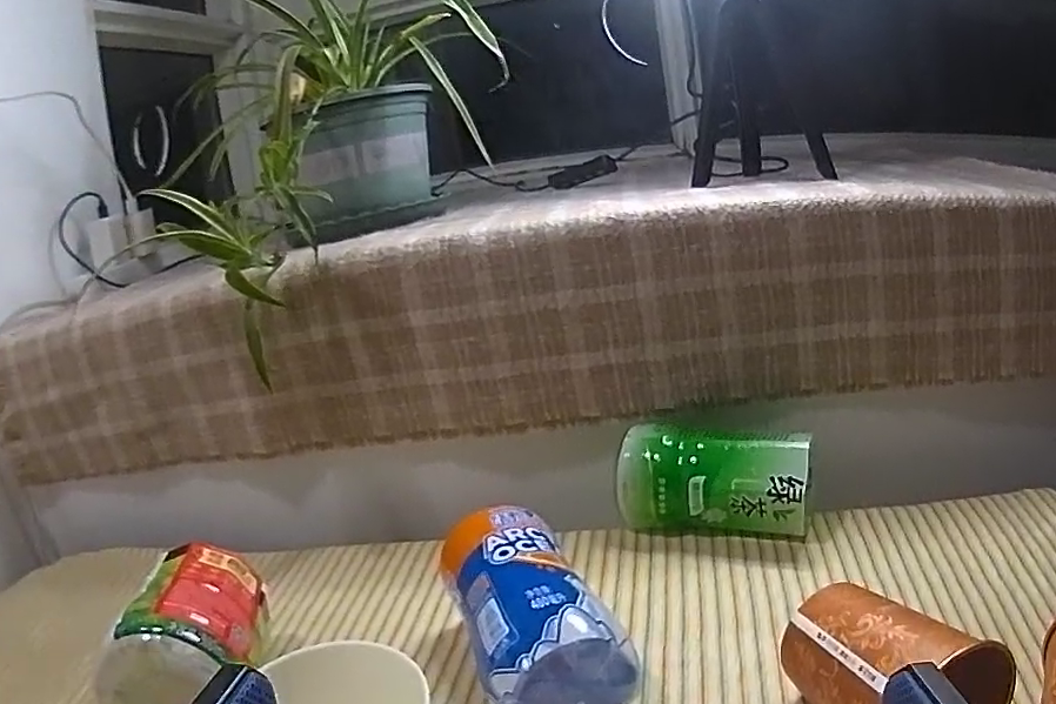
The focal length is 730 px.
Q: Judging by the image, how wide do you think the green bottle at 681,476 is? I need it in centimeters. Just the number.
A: 6.0
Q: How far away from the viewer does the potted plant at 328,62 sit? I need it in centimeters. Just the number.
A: 50.6
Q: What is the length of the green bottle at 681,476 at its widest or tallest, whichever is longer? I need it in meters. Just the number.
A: 0.113
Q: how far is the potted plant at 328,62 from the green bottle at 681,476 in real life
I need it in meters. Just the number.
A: 0.436
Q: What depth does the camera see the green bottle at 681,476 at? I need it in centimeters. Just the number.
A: 42.3
